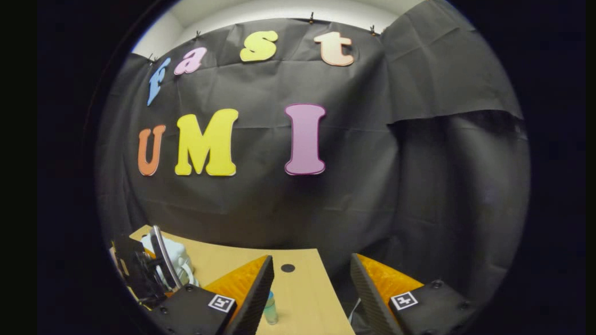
What's the z-distance of the point at column 178, row 81 from the camera? No need to be exact.
around 0.69 m

Depth reading at the point at column 366, row 149? No need to be exact.
around 0.80 m

Need depth of the point at column 256, row 227 from the camera. No need to be exact.
around 0.79 m

